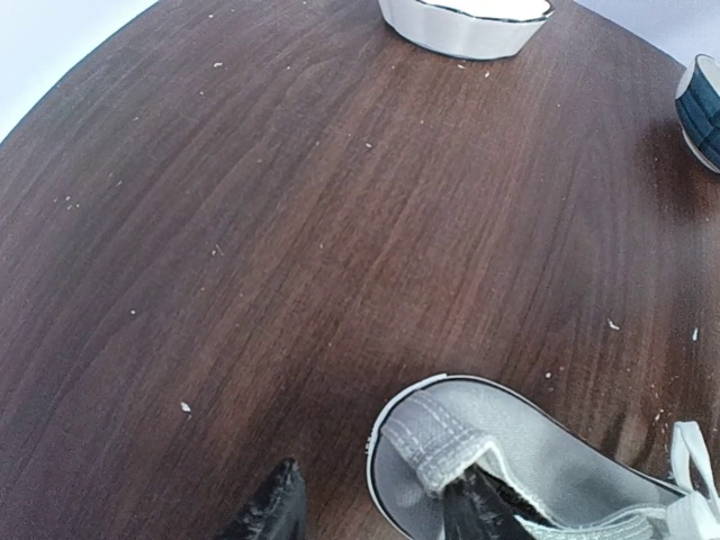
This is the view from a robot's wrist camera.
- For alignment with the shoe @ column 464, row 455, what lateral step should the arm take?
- 20mm right
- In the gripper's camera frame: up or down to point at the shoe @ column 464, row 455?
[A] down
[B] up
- B
